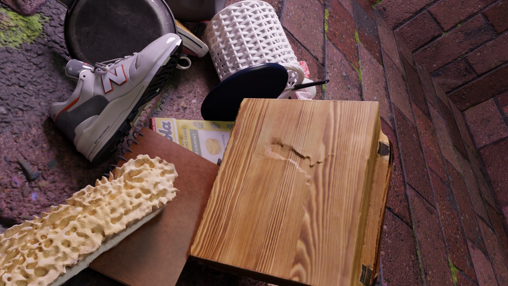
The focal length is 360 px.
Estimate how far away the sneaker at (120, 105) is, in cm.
56.0
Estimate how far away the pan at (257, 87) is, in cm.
80.2
